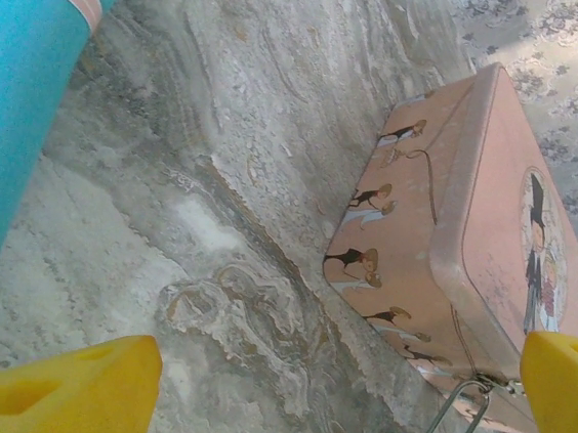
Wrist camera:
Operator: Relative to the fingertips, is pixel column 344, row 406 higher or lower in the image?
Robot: Lower
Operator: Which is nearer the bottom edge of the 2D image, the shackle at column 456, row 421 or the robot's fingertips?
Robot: The shackle at column 456, row 421
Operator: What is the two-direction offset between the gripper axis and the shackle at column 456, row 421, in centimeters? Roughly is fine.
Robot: Right: 10 centimeters, down: 23 centimeters
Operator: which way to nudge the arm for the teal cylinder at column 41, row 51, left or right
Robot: Left
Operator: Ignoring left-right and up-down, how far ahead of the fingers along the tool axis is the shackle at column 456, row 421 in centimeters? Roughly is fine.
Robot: 15 centimeters
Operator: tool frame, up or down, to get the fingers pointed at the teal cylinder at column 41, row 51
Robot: Up
